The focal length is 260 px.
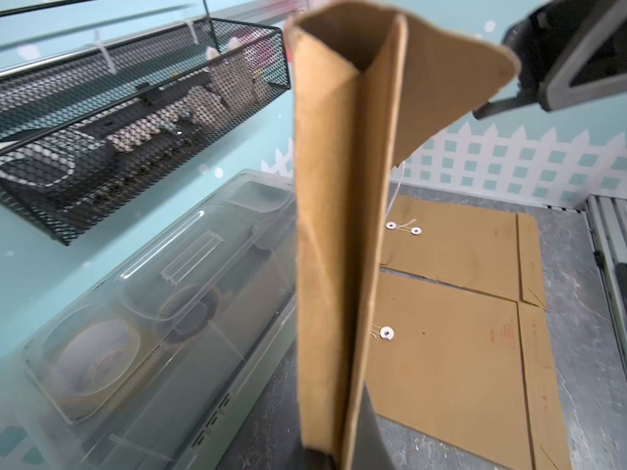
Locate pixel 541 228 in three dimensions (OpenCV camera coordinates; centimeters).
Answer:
(51.8, -1.4, 54.4)

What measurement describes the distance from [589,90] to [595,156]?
0.624 m

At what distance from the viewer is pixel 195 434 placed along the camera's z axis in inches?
12.50

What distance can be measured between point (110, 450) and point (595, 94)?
1.444 feet

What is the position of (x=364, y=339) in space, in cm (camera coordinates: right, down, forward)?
(1.2, 2.3, 6.2)

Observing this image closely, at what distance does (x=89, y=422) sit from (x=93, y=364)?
0.058 m

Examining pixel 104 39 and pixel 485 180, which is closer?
pixel 104 39

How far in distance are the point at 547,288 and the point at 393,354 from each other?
317 millimetres

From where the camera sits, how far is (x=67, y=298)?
16.17 inches

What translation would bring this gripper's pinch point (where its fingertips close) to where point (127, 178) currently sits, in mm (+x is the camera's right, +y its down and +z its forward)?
(-193, -101, 185)

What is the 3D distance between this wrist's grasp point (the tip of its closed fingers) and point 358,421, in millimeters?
31

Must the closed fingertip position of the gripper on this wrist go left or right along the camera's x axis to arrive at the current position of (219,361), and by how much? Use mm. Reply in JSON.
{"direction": "left", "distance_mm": 121}

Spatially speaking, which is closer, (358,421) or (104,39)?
(358,421)

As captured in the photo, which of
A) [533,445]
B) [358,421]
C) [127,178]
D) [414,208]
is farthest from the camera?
[414,208]

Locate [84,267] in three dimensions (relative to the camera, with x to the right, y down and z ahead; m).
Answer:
(-0.329, 0.043, 0.421)

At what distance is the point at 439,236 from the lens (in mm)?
589

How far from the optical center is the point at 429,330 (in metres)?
0.450

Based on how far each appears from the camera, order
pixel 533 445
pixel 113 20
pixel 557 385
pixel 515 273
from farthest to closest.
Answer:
pixel 515 273
pixel 113 20
pixel 557 385
pixel 533 445

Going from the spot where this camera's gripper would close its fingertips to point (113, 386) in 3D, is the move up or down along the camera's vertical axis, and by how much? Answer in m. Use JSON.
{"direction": "down", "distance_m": 0.087}

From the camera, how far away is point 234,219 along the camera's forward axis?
0.420 m

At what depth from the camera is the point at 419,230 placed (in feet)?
2.017

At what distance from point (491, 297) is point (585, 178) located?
16.03 inches

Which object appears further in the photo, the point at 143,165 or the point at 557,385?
the point at 557,385

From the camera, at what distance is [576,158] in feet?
1.794

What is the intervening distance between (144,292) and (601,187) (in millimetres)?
931

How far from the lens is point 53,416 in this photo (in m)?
0.264

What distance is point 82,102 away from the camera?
351 millimetres
